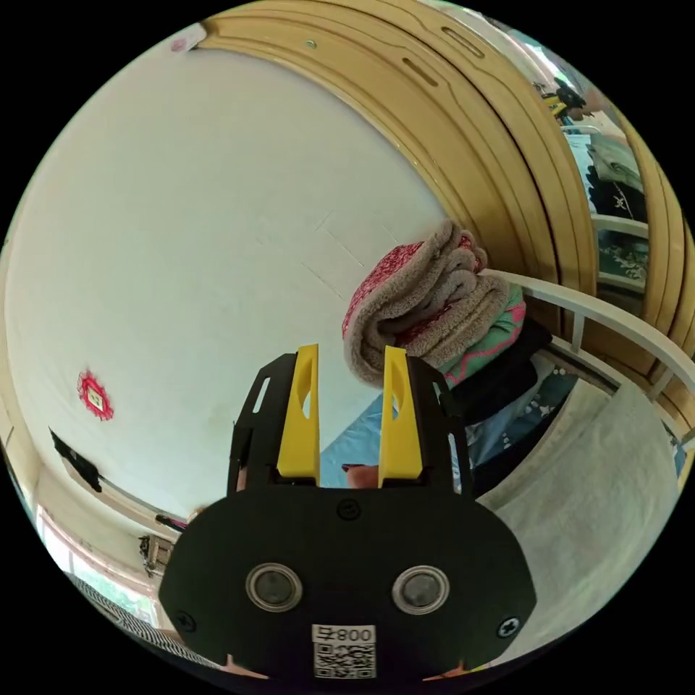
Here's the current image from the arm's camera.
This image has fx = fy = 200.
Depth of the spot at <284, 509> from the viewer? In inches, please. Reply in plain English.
The picture puts the spot at <284, 509> at a depth of 1.7 inches.
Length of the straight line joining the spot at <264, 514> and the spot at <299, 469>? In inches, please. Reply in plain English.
The real-world distance between the spot at <264, 514> and the spot at <299, 469> is approximately 0.8 inches.
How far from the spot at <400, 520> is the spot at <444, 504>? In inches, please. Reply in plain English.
The straight-line distance between the spot at <444, 504> and the spot at <400, 520> is 0.5 inches.
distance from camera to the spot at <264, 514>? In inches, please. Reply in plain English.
The range from the camera to the spot at <264, 514> is 1.6 inches.
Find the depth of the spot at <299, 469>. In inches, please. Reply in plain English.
Measured from the camera, the spot at <299, 469> is 2.4 inches away.
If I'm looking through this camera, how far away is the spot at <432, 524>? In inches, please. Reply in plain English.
The distance between the lens and the spot at <432, 524> is 1.6 inches.
